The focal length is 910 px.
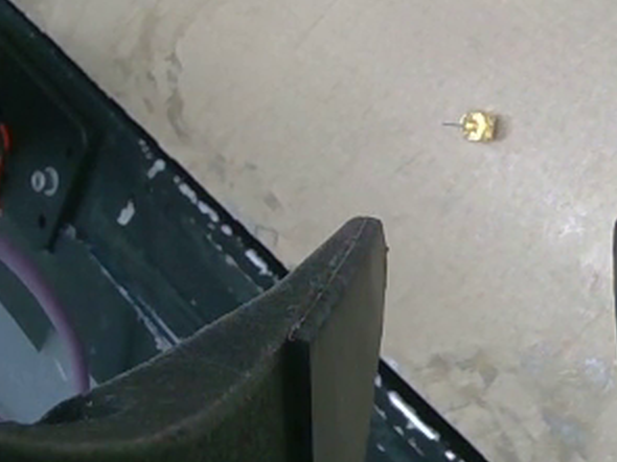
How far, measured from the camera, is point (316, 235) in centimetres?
37.0

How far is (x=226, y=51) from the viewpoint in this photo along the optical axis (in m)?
0.400

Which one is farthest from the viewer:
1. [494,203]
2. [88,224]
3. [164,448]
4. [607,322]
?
[88,224]

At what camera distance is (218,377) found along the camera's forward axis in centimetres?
8.7

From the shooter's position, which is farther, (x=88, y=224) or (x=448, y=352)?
(x=88, y=224)

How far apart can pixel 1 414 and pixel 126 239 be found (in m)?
0.138

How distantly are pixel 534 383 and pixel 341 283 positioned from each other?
209 millimetres

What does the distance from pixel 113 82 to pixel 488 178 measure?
0.712 ft

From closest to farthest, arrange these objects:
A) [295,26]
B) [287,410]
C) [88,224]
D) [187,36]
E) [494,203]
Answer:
[287,410] < [494,203] < [295,26] < [187,36] < [88,224]

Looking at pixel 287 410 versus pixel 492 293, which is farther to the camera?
pixel 492 293

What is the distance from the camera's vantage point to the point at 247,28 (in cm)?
39.0

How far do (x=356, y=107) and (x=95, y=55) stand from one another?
0.559 ft

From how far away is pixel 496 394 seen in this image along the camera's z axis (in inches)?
12.40

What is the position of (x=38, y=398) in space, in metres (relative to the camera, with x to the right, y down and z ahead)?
(-0.129, 0.081, 0.498)

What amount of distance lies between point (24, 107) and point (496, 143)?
0.891ft

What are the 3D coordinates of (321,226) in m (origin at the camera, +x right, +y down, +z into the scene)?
(0.006, -0.002, 0.367)

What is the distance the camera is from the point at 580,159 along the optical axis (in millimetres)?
285

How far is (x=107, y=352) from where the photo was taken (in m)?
0.456

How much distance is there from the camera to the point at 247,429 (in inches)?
2.97

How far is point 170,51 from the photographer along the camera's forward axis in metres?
0.426

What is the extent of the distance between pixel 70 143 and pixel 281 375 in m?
0.395

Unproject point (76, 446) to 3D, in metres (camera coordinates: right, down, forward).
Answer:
(-0.011, 0.010, 0.048)

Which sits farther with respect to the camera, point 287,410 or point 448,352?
point 448,352
